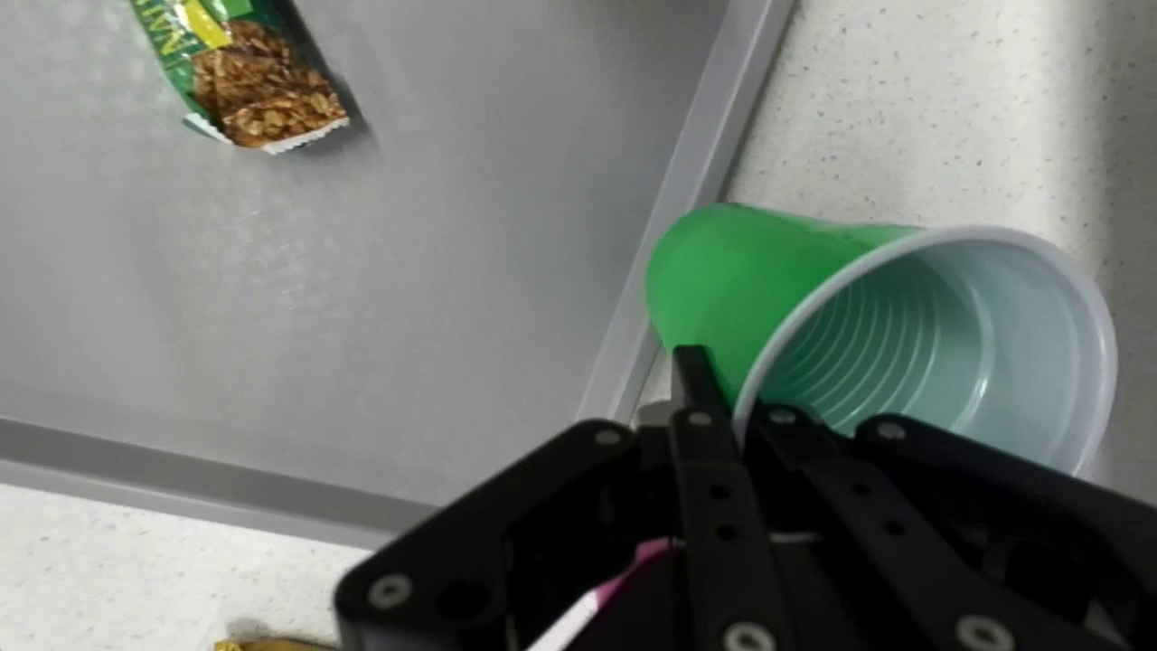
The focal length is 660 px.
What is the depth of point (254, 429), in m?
0.29
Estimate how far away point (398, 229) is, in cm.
27.6
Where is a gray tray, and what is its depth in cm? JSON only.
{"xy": [315, 324], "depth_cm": 28.1}
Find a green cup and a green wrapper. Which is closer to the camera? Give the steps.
Green cup: pixel (870, 344), depth ~ 20.8 cm
Green wrapper: pixel (263, 102), depth ~ 23.9 cm
Depths: 20.8 < 23.9
Closer to the camera: green cup
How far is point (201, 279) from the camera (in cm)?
26.7
